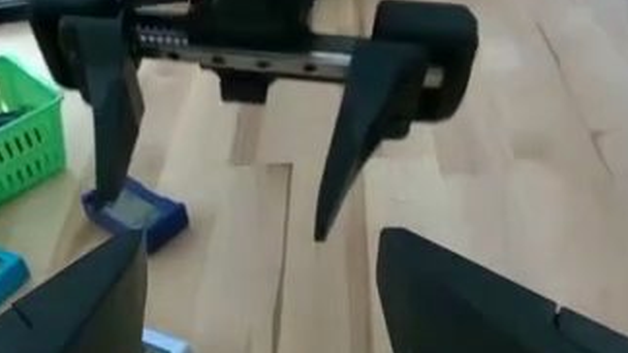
- the spot at 402,295 depth (from camera): 10.0 centimetres
- the spot at 233,51 depth estimate: 25.8 centimetres
- the spot at 130,127 depth from viewpoint: 25.0 centimetres
- nearest to cam (the spot at 390,293|the spot at 442,220): the spot at 390,293
